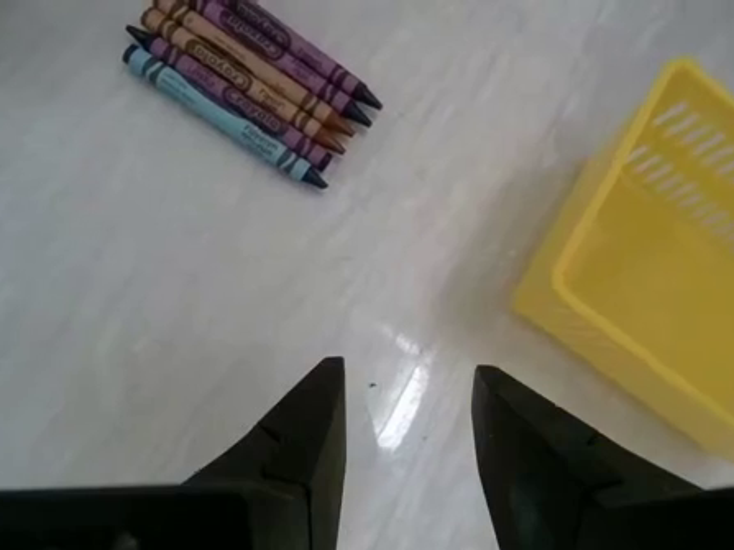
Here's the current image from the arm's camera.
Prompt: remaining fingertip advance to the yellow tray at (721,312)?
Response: The yellow tray at (721,312) is 14.2 centimetres ahead.

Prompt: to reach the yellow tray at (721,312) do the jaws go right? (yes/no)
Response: yes

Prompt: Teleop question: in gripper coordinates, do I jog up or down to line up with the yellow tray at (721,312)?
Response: It's down.

